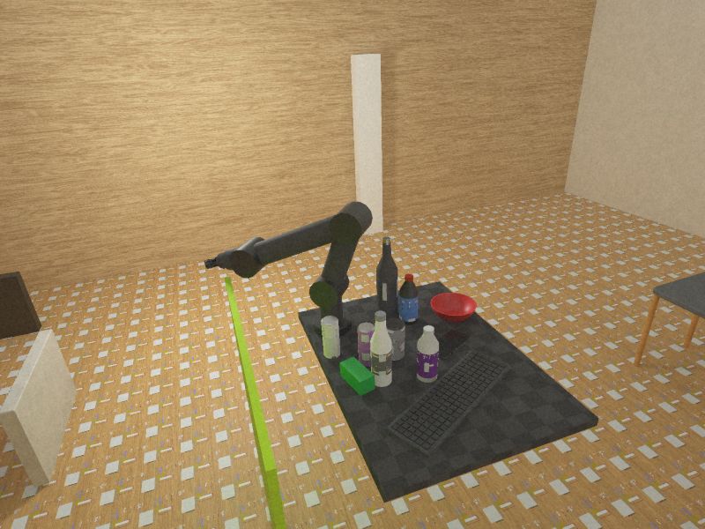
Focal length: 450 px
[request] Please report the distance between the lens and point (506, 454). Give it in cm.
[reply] 108cm
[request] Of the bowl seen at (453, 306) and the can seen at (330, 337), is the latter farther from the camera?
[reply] No
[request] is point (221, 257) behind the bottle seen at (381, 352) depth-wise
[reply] Yes
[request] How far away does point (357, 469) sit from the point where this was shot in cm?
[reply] 185cm
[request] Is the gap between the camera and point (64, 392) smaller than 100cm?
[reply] No
